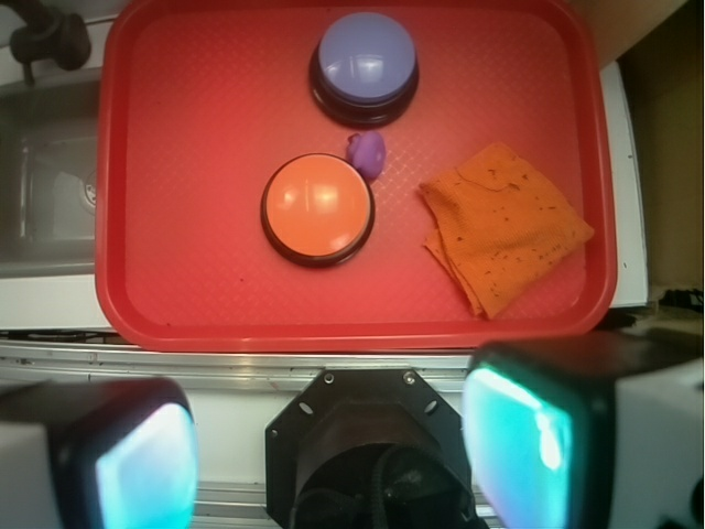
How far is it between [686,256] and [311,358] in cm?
31.2

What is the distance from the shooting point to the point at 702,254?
0.822 feet

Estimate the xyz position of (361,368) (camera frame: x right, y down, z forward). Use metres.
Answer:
(0.020, 0.075, 0.275)

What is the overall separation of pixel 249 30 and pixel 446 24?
0.167 m

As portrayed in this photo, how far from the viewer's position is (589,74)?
0.282 metres

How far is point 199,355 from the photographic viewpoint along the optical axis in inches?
10.95

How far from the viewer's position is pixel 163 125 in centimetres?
28.7

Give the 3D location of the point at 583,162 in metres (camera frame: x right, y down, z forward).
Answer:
(0.207, -0.089, 0.290)

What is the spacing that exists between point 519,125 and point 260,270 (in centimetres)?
24.3

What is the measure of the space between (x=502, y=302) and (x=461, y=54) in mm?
208

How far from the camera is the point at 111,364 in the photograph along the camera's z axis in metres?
0.277

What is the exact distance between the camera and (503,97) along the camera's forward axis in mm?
294

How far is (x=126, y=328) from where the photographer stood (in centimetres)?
26.8

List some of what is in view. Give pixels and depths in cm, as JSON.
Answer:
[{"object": "orange dome button", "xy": [316, 203], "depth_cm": 25.4}, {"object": "folded orange cloth", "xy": [502, 225], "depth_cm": 25.6}, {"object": "purple button", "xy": [366, 56], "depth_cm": 25.9}, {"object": "red tray", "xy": [197, 297], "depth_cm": 28.1}]

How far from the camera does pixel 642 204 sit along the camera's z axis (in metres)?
0.295
